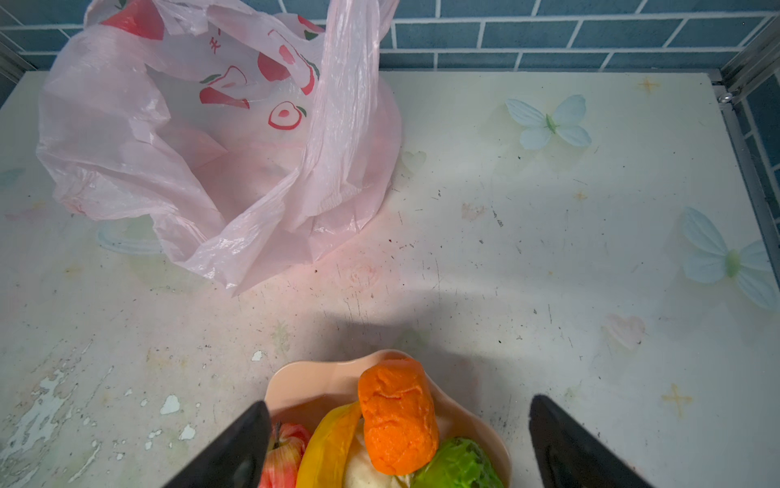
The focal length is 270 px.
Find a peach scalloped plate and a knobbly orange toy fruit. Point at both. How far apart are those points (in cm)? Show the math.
Peach scalloped plate: at (310, 387), depth ≈ 24.4 cm
Knobbly orange toy fruit: at (394, 393), depth ≈ 18.1 cm
Gap across the image ≈ 7.9 cm
Depth gap = 24.4 - 18.1 = 6.3 cm
Total distance = √(gap across the image² + depth gap²) = √(7.9² + 6.3²) = 10.1 cm
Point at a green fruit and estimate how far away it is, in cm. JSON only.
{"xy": [459, 466], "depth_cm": 17.5}
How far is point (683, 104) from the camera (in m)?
0.366
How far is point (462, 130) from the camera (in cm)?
38.1
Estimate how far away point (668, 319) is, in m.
0.286
